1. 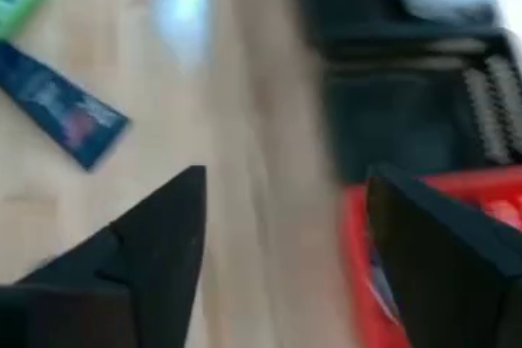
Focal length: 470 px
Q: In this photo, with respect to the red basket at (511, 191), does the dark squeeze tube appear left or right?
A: Left.
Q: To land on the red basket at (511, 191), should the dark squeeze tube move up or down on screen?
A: Down.
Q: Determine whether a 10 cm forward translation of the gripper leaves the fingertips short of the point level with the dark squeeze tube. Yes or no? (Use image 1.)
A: Yes.
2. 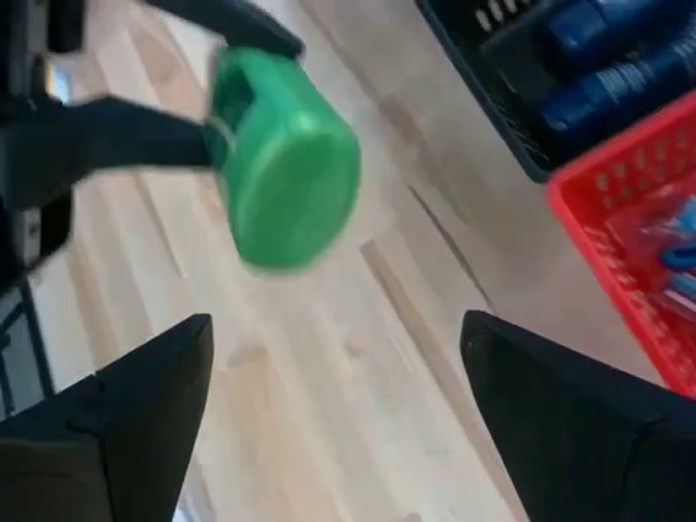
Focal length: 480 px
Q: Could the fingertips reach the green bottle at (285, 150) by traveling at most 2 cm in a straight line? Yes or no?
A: No.
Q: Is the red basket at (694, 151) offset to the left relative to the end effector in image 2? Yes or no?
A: No.
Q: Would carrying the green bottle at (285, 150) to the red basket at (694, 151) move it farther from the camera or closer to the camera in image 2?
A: Farther.
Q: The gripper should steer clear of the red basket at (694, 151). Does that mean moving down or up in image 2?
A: Down.
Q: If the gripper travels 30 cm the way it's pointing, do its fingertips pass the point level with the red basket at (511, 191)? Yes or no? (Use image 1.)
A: Yes.
